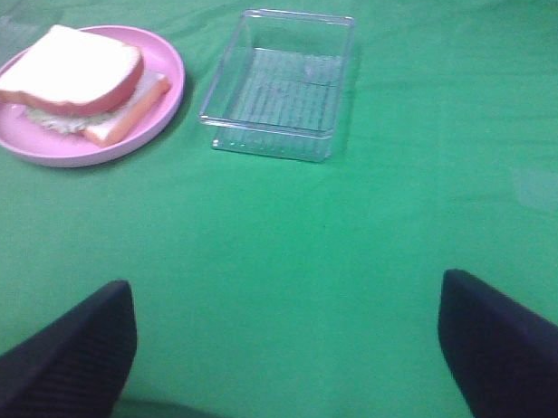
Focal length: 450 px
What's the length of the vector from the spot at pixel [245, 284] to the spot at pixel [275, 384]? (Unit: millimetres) About 82 millimetres
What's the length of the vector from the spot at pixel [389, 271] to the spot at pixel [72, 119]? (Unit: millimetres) About 339 millimetres
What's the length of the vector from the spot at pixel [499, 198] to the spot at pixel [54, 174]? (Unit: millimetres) About 427 millimetres
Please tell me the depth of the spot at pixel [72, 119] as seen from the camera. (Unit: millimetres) About 454 millimetres
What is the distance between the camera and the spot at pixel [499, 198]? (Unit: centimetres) About 42.6 centimetres
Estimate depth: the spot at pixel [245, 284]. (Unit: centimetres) About 37.9 centimetres
